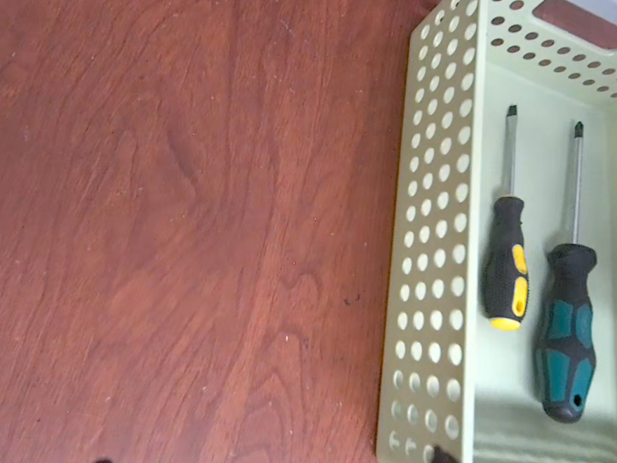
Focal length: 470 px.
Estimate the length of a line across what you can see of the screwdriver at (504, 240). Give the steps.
Physical span ≈ 13.9 cm
Edges: (504, 132), (504, 330)
Apparent span = 330 - 132 = 198 px
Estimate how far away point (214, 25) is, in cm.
29.0
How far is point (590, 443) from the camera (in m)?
0.32
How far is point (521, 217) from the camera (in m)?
0.34
